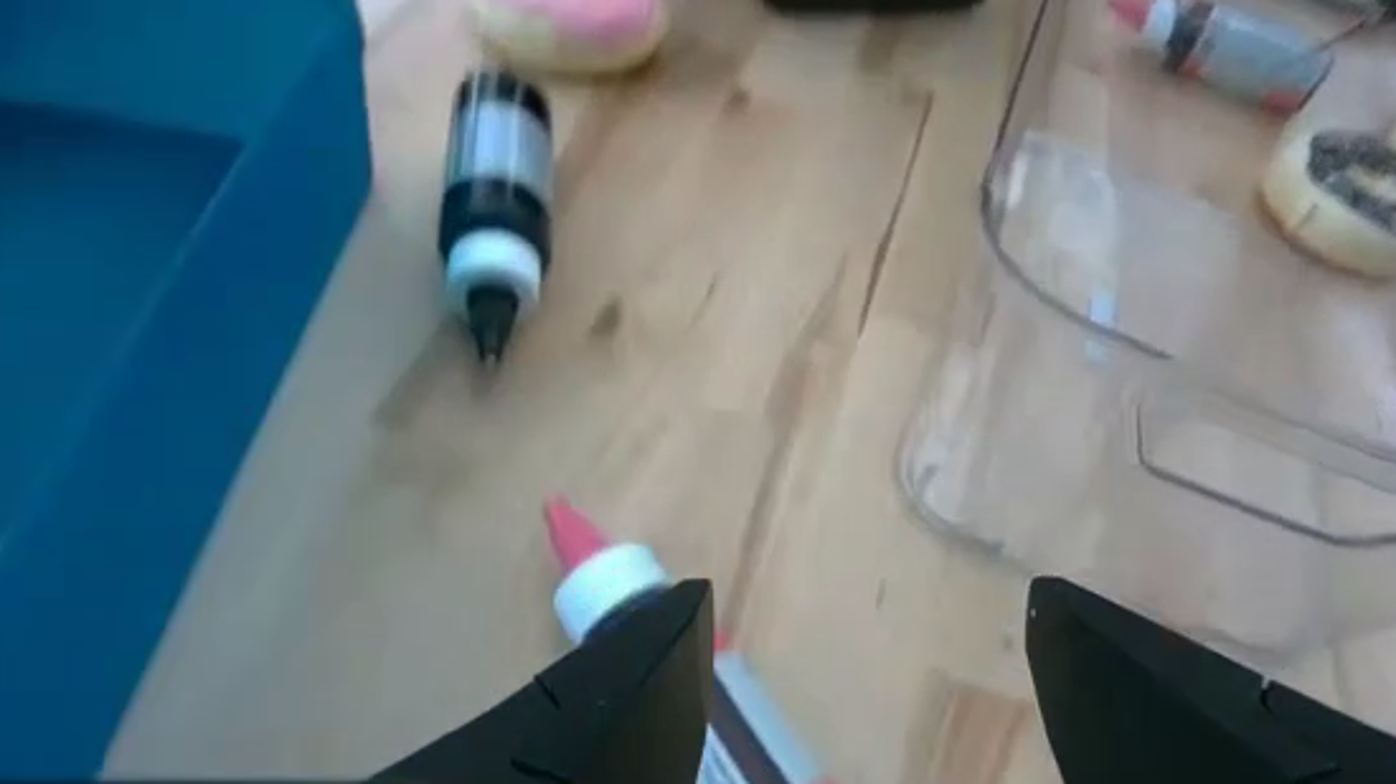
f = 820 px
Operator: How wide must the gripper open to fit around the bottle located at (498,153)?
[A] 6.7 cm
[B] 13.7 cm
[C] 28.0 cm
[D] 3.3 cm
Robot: D
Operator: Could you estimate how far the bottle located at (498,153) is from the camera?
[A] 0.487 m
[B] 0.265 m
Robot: B
